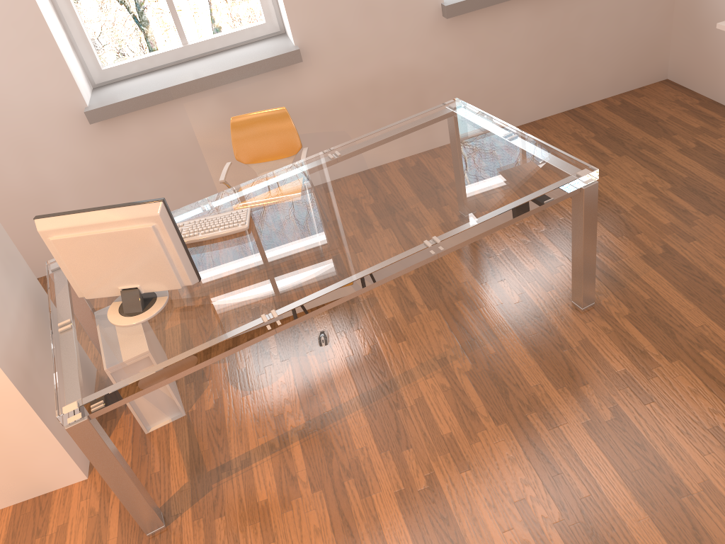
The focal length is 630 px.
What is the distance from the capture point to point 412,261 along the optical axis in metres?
2.40

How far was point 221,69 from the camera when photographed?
12.5 ft

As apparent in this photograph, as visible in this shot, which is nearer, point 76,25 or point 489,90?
point 76,25

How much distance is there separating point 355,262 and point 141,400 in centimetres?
126

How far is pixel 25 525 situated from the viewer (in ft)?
8.78

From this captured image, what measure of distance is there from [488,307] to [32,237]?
118 inches

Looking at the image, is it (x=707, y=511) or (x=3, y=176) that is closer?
(x=707, y=511)

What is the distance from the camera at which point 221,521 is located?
2.50 metres

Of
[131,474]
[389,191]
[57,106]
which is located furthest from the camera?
[57,106]

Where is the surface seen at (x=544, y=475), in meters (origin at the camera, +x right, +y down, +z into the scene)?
(0.69, 0.77, 2.37)

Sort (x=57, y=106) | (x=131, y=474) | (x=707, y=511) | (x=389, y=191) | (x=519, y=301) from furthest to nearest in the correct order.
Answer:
1. (x=57, y=106)
2. (x=519, y=301)
3. (x=389, y=191)
4. (x=131, y=474)
5. (x=707, y=511)

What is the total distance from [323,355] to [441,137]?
123cm

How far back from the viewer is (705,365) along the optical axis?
2623 mm

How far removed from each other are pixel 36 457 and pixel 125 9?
4156mm

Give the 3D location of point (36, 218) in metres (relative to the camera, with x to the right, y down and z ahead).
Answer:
(-1.20, -0.20, 2.31)

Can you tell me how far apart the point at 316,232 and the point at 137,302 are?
2.50ft

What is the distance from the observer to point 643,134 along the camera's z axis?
418cm

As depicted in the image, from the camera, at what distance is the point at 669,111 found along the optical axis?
4351 mm

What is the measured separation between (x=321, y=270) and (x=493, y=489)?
3.47 feet

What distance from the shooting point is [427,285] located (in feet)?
11.1

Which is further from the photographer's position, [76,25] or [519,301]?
[76,25]

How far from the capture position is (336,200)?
281 cm

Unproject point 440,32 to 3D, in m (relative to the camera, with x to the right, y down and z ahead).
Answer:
(0.51, -1.56, 4.09)
